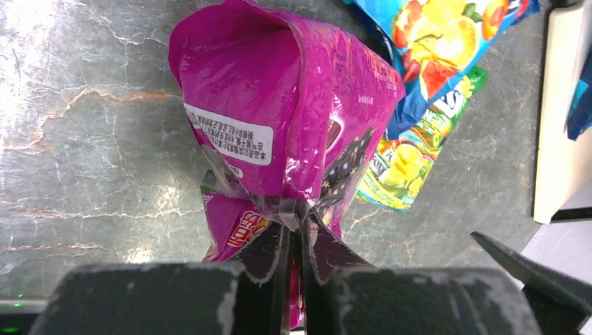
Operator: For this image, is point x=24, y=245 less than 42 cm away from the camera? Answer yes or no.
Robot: yes
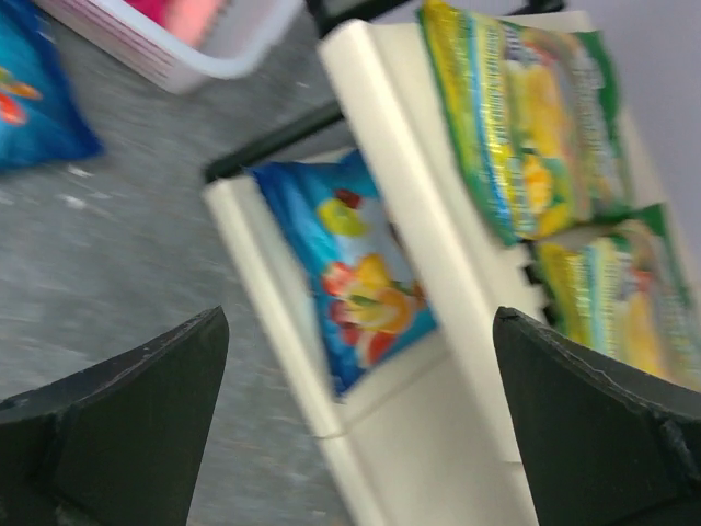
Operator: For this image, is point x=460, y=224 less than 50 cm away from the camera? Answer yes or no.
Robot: yes
